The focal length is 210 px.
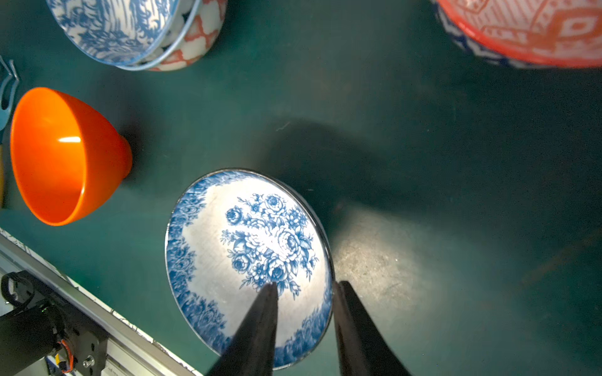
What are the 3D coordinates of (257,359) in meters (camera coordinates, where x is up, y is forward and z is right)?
(-0.055, 0.069, -0.014)

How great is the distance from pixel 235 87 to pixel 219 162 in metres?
0.06

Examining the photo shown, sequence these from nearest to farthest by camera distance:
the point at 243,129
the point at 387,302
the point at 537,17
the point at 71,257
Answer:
1. the point at 537,17
2. the point at 387,302
3. the point at 243,129
4. the point at 71,257

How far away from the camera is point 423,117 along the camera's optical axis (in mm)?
143

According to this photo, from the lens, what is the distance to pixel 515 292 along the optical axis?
0.442 ft

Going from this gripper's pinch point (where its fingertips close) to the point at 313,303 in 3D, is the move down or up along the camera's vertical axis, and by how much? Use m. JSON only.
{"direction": "down", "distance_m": 0.019}

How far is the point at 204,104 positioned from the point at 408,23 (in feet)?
0.57

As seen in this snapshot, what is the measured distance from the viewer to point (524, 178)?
12.9 cm

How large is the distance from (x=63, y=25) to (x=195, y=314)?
0.20 metres

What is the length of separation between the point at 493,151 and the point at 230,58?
0.21m

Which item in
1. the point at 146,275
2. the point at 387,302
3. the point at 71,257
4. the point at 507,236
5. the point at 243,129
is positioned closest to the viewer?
the point at 507,236

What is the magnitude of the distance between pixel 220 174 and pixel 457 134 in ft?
0.51

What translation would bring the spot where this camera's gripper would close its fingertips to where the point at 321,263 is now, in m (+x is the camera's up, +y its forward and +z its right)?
(0.003, 0.036, 0.009)

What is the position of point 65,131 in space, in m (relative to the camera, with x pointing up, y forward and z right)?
(0.046, 0.213, -0.238)

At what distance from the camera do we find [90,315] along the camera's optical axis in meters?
0.28

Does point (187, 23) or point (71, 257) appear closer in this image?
point (187, 23)

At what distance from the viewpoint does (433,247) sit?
0.483ft

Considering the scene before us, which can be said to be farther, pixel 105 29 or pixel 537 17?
pixel 105 29

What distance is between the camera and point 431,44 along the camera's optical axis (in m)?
0.14

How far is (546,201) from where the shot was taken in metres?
0.13

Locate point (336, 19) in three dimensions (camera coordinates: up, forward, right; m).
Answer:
(0.110, 0.154, 0.027)

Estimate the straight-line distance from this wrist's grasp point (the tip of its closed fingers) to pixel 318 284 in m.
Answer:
0.04

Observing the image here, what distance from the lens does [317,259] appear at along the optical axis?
0.13 m

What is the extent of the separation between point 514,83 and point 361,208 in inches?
4.56

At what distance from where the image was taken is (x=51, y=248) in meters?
0.29

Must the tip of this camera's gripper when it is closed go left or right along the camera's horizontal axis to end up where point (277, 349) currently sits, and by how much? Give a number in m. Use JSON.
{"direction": "left", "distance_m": 0.019}

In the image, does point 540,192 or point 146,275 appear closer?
point 540,192
